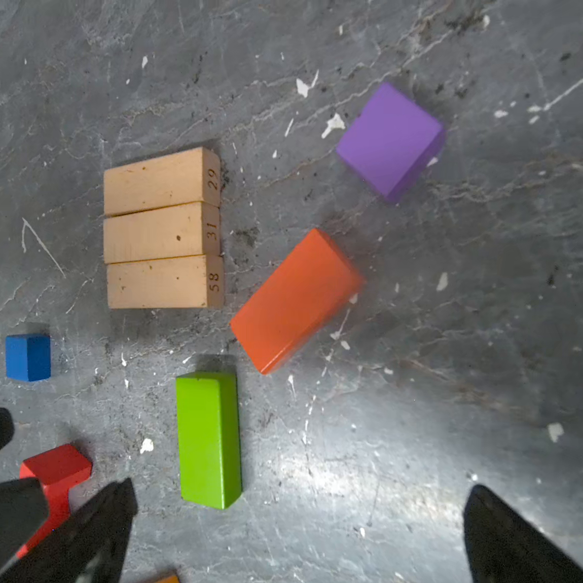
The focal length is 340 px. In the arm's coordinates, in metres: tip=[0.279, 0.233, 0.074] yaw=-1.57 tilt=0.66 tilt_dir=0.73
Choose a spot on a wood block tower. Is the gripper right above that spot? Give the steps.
Wood block tower: pixel (161, 195)
Spot straight below the gripper: (359, 428)
Error right in the picture ≈ -0.101 m
Error up in the picture ≈ 0.105 m
Picture right, in the arm's axes = (cos(yaw), sin(yaw)) = (cos(-1.57), sin(-1.57)) = (0.001, -1.000)
Picture up, in the arm's axes = (-sin(yaw), cos(yaw)) = (1.000, 0.001)
Move = error right × picture right + error up × picture up = -0.101 × (0.001, -1.000) + 0.105 × (1.000, 0.001) = (0.105, 0.101) m
Goal = tip + move = (0.279, 0.233) + (0.105, 0.101) = (0.384, 0.334) m
Length of the move = √(0.105² + 0.101²) = 0.146 m
Lined up (within 0.02 m)? 0.146 ≥ 0.02, so no
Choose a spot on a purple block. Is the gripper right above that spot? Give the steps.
Purple block: pixel (391, 140)
Spot straight below the gripper: (359, 428)
Error right in the picture ≈ 0.018 m
Error up in the picture ≈ 0.108 m
Picture right, in the arm's axes = (cos(yaw), sin(yaw)) = (cos(-1.57), sin(-1.57)) = (0.001, -1.000)
Picture up, in the arm's axes = (-sin(yaw), cos(yaw)) = (1.000, 0.001)
Move = error right × picture right + error up × picture up = 0.018 × (0.001, -1.000) + 0.108 × (1.000, 0.001) = (0.108, -0.018) m
Goal = tip + move = (0.279, 0.233) + (0.108, -0.018) = (0.387, 0.215) m
Length of the move = √(0.108² + (-0.018)²) = 0.109 m
Lined up (within 0.02 m)? 0.109 ≥ 0.02, so no
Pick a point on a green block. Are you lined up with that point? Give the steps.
Green block: pixel (205, 389)
Spot straight below the gripper: (359, 428)
Error right in the picture ≈ -0.073 m
Error up in the picture ≈ 0.012 m
Picture right, in the arm's axes = (cos(yaw), sin(yaw)) = (cos(-1.57), sin(-1.57)) = (0.001, -1.000)
Picture up, in the arm's axes = (-sin(yaw), cos(yaw)) = (1.000, 0.001)
Move = error right × picture right + error up × picture up = -0.073 × (0.001, -1.000) + 0.012 × (1.000, 0.001) = (0.012, 0.073) m
Goal = tip + move = (0.279, 0.233) + (0.012, 0.073) = (0.291, 0.306) m
Length of the move = √(0.012² + 0.073²) = 0.074 m
Lined up (within 0.02 m)? 0.074 ≥ 0.02, so no
